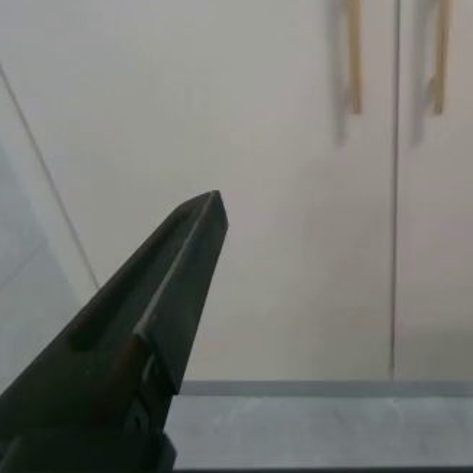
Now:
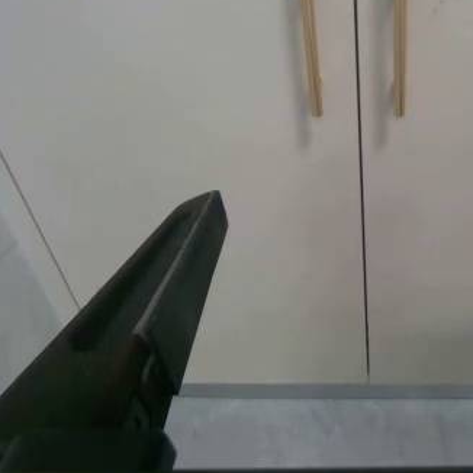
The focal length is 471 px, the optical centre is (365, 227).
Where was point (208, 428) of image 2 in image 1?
[229, 426]
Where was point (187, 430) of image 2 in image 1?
[209, 428]
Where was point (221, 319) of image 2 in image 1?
[247, 317]
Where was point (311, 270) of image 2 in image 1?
[340, 267]
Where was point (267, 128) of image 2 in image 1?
[304, 125]
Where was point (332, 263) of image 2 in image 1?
[362, 260]
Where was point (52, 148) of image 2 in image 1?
[88, 144]
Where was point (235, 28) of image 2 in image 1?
[278, 25]
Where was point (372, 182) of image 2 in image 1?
[405, 179]
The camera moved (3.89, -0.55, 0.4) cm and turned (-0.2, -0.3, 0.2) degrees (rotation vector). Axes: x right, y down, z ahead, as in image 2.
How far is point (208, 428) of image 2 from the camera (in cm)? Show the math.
Same point in image 1: (229, 426)
Lens distortion: small
Without the rotation = (229, 426) rotated by (0.2, 0.3, -0.2) degrees = (233, 424)
Disparity in x = 233 - 208 = 25 px
Pixels from centre = 233 - 365 = -132 px
Depth = (focal length * move right - pixels from centre * move ahead) / disparity = (471 * 3.89 - (-132) * 0.4) / 25 = (1832.19 - (-52.8)) / 25 = 1884.99 / 25 = 75.4 cm
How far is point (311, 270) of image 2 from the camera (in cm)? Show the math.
Same point in image 1: (340, 267)
Lens distortion: small
Without the rotation = (340, 267) rotated by (0.2, 0.3, -0.2) degrees = (343, 265)
Disparity in x = 343 - 311 = 32 px
Pixels from centre = 343 - 365 = -22 px
Depth = (focal length * move right - pixels from centre * move ahead) / disparity = (471 * 3.89 - (-22) * 0.4) / 32 = (1832.19 - (-8.8)) / 32 = 1840.99 / 32 = 57.5 cm
